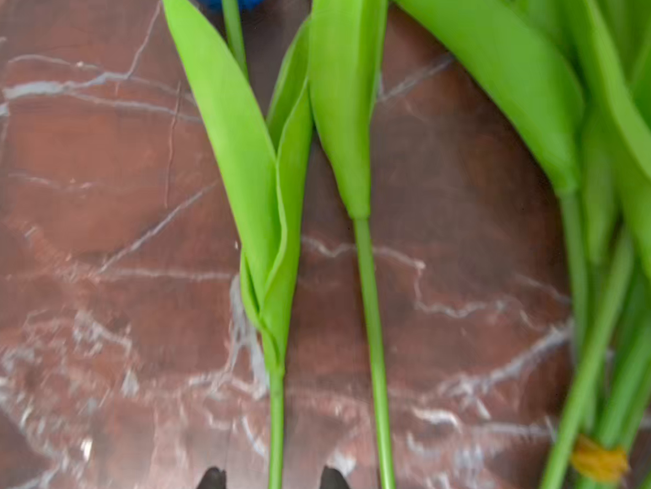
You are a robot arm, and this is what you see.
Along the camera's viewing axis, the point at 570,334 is 5.7 in out.
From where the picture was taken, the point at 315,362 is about 5.2 in away.
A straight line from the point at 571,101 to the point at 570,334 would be 2.9 in long.
